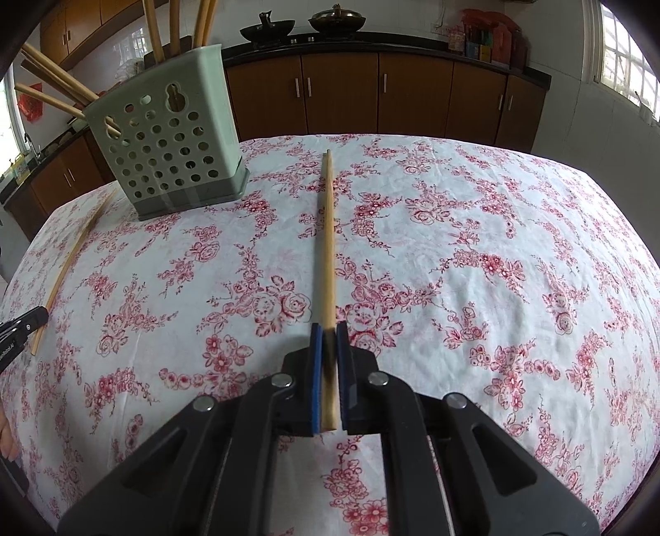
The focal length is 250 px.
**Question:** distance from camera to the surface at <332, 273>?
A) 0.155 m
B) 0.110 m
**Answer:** A

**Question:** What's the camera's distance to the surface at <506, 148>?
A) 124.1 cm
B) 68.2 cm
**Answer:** A

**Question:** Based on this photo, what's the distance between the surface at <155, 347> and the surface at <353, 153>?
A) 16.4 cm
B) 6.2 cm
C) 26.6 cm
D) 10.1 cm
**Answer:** C

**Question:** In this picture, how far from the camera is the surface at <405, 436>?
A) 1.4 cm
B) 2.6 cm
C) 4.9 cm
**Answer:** C

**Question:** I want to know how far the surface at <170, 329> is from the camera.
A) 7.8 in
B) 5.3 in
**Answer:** B

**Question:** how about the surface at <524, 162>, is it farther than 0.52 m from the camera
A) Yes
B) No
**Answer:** B

